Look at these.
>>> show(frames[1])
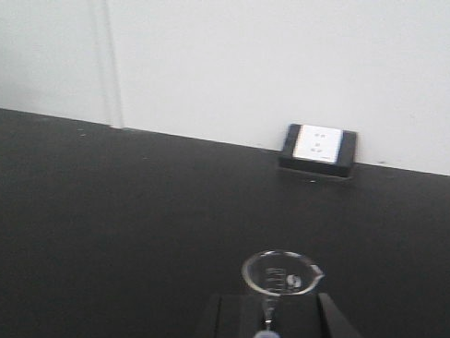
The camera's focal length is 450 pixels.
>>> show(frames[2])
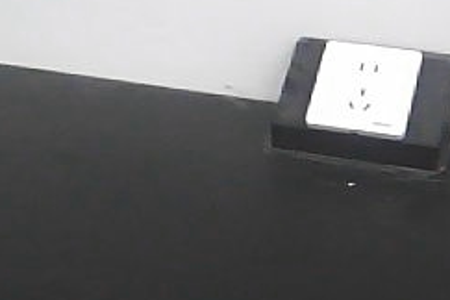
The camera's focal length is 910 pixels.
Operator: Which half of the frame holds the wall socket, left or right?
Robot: Right
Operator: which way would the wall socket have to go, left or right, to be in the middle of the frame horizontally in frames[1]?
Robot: Left
